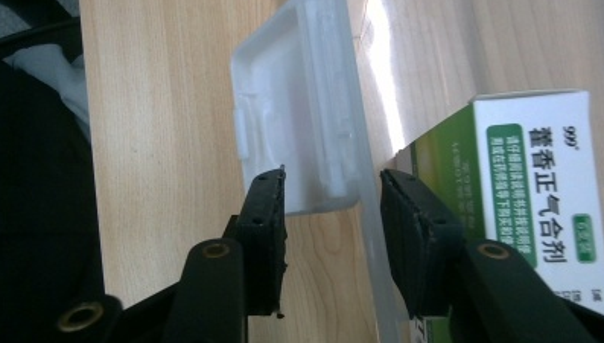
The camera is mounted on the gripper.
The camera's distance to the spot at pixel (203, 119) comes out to 19.2 centimetres.
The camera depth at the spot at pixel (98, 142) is 19.4 centimetres.
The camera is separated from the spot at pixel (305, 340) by 17.4 centimetres.
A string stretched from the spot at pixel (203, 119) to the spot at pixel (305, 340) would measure 13.5 centimetres.
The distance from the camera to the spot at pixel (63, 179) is 25.2 centimetres.
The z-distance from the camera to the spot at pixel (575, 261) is 7.9 centimetres.
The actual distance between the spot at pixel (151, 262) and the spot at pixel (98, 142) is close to 7.7 centimetres.
